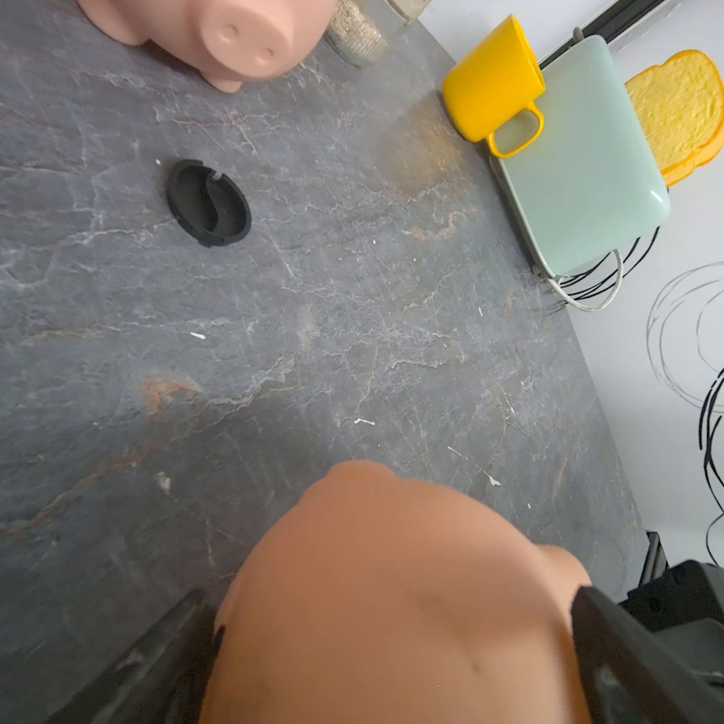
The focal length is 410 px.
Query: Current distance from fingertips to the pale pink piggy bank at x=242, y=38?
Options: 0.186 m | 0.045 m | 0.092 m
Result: 0.186 m
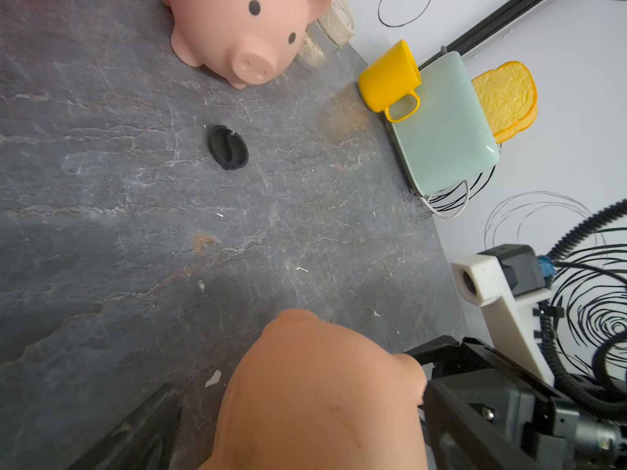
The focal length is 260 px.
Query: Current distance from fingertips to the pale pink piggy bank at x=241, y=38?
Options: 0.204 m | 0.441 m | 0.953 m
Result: 0.204 m
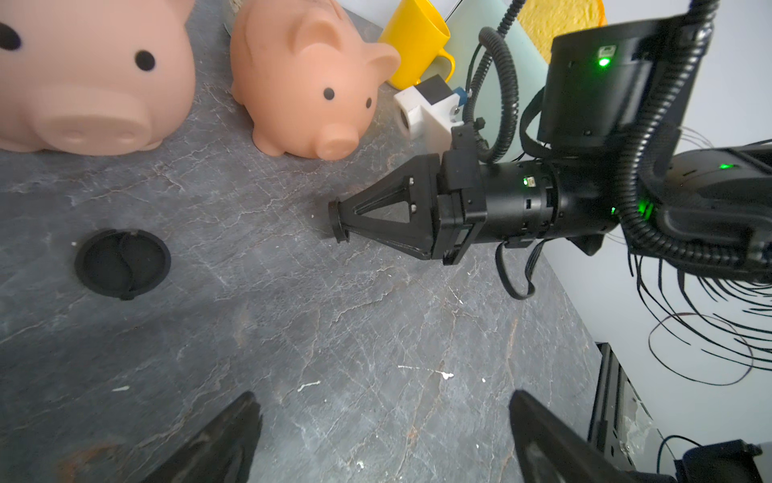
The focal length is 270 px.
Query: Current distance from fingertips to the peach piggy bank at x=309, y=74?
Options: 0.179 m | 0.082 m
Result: 0.179 m
